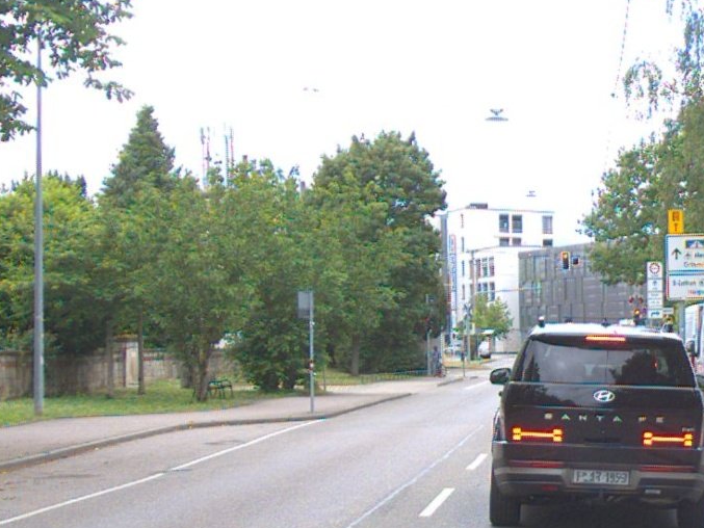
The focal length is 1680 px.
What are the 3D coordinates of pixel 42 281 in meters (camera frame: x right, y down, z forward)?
(-8.34, 0.49, 47.91)

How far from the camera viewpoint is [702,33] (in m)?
43.9

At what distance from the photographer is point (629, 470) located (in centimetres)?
1313

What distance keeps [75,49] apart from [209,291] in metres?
19.9

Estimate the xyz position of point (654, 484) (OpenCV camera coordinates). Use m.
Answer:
(2.36, 1.65, 12.99)

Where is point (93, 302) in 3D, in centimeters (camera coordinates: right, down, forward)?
(-735, 111, 5028)

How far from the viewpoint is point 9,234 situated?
5360cm

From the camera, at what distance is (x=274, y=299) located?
5611 cm

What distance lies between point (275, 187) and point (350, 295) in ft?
17.8

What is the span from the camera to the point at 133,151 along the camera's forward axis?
3029 inches

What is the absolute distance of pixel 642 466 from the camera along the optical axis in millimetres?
13186

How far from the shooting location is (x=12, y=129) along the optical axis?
26583mm

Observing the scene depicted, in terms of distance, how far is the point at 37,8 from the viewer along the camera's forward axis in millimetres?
25124

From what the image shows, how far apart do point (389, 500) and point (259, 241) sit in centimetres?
3155

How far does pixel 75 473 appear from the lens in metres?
24.2
